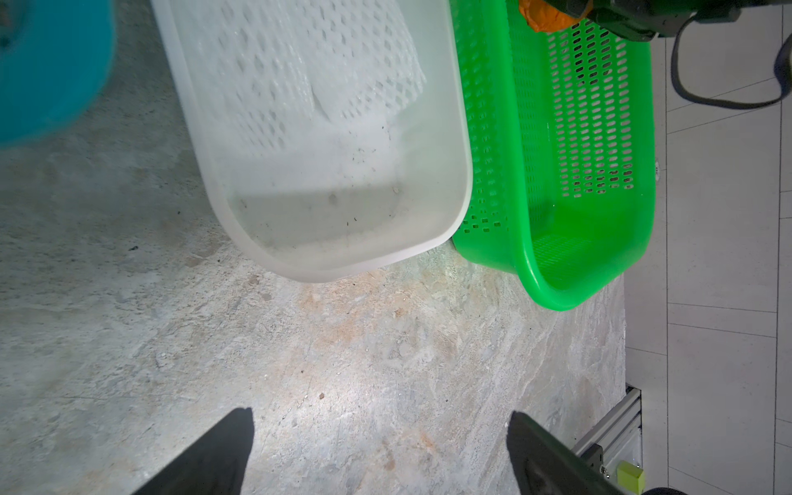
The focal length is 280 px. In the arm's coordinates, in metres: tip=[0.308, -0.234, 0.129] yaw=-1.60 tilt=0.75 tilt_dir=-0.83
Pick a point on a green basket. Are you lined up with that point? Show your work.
Green basket: at (559, 217)
Going straight down, the gripper lands at: (291, 342)
Error right in the picture ≈ 0.341 m
Error up in the picture ≈ 0.109 m
Picture right, in the arm's axes = (cos(yaw), sin(yaw)) = (cos(-1.60), sin(-1.60)) = (-0.029, -1.000)
Picture up, in the arm's axes = (-sin(yaw), cos(yaw)) = (1.000, -0.029)
Move = error right × picture right + error up × picture up = 0.341 × (-0.029, -1.000) + 0.109 × (1.000, -0.029) = (0.099, -0.344) m
Target = tip + move = (0.308, -0.234) + (0.099, -0.344) = (0.407, -0.578) m
Distance to move = √(0.099² + (-0.344)²) = 0.358 m
Lined up (within 0.02 m)? 0.358 ≥ 0.02, so no
